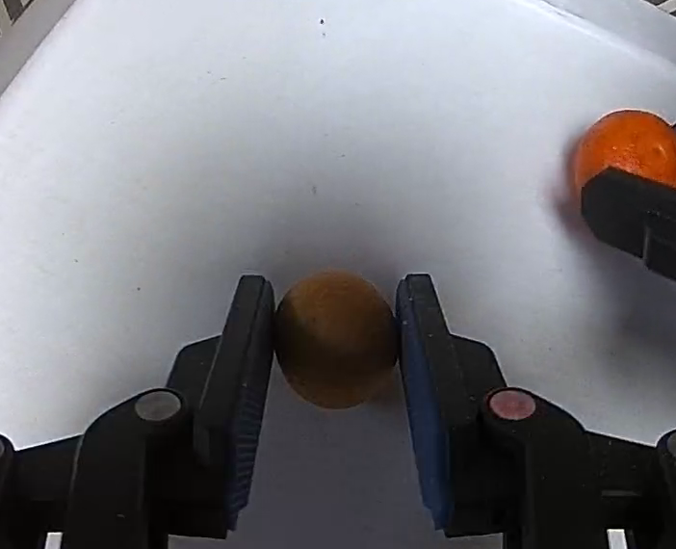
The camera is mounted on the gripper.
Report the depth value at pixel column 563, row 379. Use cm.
about 14.2cm

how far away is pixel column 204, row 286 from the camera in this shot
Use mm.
about 138mm

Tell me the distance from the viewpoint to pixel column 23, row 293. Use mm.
about 130mm

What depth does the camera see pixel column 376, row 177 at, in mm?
about 152mm

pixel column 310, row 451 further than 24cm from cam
no

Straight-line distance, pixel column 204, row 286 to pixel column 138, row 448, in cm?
about 6.6cm

